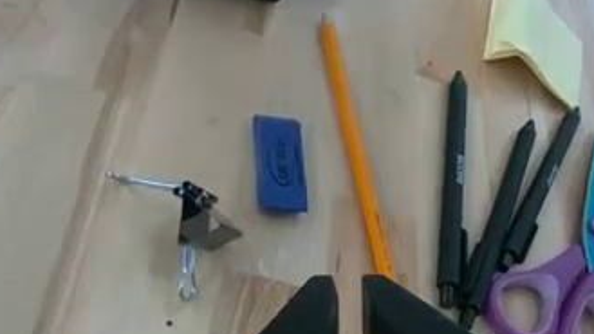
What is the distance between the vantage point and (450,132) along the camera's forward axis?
1.013 feet

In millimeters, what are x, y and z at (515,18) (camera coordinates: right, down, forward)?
(134, -90, 362)

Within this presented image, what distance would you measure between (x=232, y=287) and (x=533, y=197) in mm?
170

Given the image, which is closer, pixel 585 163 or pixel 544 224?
pixel 544 224

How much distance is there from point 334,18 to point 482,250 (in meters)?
0.148

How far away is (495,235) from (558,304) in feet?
0.138

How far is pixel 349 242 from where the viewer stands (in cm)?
25.3

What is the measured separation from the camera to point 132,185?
0.753 ft

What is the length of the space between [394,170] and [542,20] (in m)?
0.174

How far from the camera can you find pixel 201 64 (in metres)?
0.275

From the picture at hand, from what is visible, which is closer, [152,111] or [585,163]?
[152,111]

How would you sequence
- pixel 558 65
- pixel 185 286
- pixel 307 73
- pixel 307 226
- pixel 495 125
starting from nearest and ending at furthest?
pixel 185 286
pixel 307 226
pixel 307 73
pixel 495 125
pixel 558 65

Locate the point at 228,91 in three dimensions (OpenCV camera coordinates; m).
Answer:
(-0.032, -0.035, 0.273)

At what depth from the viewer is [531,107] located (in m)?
0.352

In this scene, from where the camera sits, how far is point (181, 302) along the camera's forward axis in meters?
0.212

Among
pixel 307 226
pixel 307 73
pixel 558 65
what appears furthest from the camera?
pixel 558 65

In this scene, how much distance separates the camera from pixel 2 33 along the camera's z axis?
0.798 feet

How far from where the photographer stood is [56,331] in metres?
0.191

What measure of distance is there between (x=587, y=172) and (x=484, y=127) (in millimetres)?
70

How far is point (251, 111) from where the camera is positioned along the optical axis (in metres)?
0.271

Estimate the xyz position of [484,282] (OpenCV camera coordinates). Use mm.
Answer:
(84, 52, 260)

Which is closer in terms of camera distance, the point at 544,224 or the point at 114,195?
the point at 114,195

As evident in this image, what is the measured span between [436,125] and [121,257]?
0.179m
